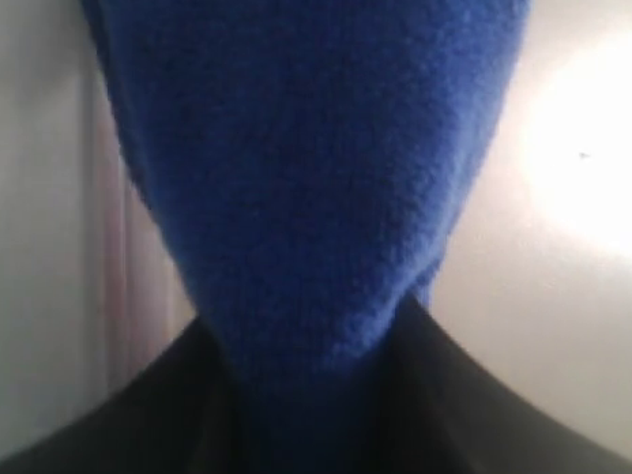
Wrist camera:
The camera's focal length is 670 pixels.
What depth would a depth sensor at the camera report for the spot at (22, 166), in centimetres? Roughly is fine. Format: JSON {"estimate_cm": 12}
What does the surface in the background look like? It is a pale, smooth surface with a bright patch of light reflecting off it.
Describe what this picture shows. A blurry close-up shows a dark blue, soft-looking cloth bunched between two dark gripper fingers above a pale, shiny surface.
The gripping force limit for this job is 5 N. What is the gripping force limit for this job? The gripping force limit is 5 N.
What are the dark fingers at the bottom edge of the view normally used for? They are used for gripping and holding objects.
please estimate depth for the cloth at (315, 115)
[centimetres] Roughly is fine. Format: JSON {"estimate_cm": 9}
